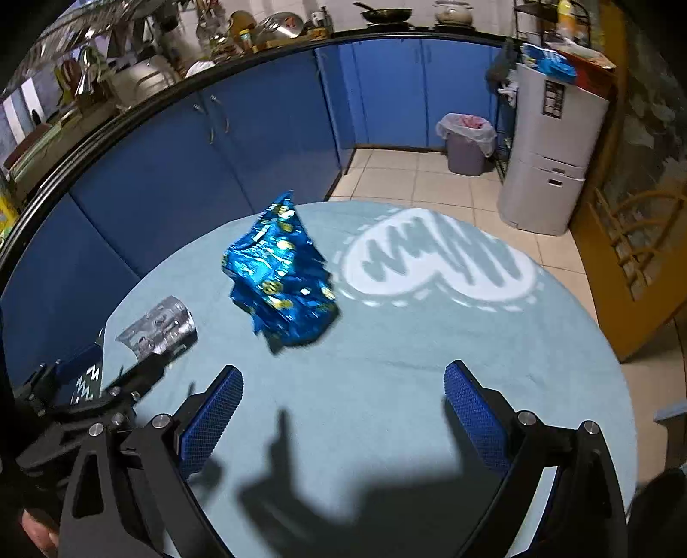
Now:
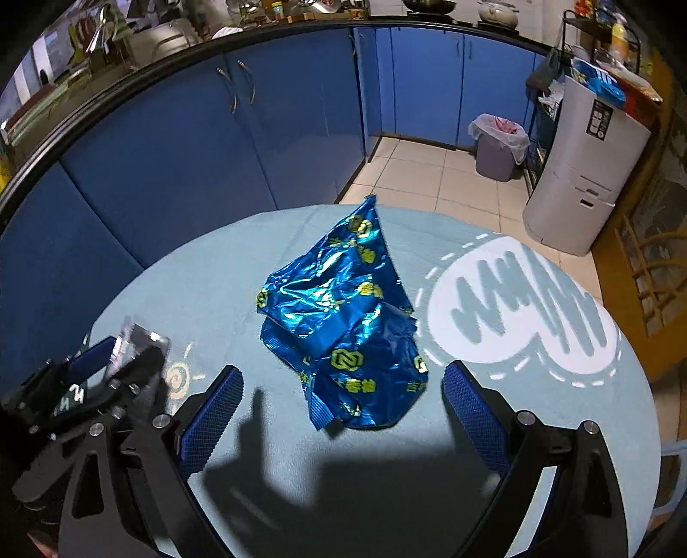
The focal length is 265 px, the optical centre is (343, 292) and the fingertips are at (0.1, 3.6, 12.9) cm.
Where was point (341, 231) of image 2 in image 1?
[269, 214]
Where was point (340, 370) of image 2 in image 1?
[268, 294]
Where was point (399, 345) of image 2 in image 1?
[311, 281]
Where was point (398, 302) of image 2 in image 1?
[310, 255]
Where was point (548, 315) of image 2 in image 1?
[451, 258]
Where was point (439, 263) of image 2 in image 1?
[356, 233]
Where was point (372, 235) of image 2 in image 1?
[289, 215]
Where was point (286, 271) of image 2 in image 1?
[237, 241]
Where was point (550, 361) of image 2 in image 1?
[453, 291]
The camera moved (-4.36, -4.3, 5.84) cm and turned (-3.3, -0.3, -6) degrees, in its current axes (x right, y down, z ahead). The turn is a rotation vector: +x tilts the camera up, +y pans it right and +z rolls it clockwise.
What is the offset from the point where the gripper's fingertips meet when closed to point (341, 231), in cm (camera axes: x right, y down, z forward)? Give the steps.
Same point in image 1: (269, 214)
Lens distortion: too large to triangulate
Estimated depth ≈ 11.2 cm
Right of the camera = (x - centre x) × depth / focal length = (341 - 343) × 11.2 / 265 = -0.1 cm
Down from the camera = (y - centre y) × depth / focal length = (231 - 292) × 11.2 / 265 = -2.6 cm
From the fingertips = (right, down, depth) - fingertips = (-0.1, -2.6, 11.2) - (0.1, 3.6, 12.9) = (-0.2, -6.2, -1.7) cm
Between the fingers? no
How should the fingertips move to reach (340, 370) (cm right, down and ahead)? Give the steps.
Same point in image 1: (268, 294)
Lens distortion: small
With the camera's turn undone = (268, 294) rotated by (3.3, 0.3, 6) degrees = (270, 271)
Disparity in y = 271 - 370 = -99 px
Pixels from centre = 271 - 292 = -21 px
Depth = (focal length × move down - pixels from centre × move ahead) / disparity = (265 × (-4.3) - (-21) × 5.84) / (-99) = (-1139.5 - (-122.64)) / (-99) = -1016.86 / (-99) = 10.3 cm
Right of the camera = (x - centre x) × depth / focal length = (340 - 343) × 10.3 / 265 = -0.1 cm
Down from the camera = (y - centre y) × depth / focal length = (370 - 292) × 10.3 / 265 = 3.0 cm
From the fingertips = (right, down, depth) - fingertips = (-0.1, 3.0, 10.3) - (0.1, 3.6, 12.9) = (-0.2, -0.6, -2.6) cm
Between the fingers? maybe
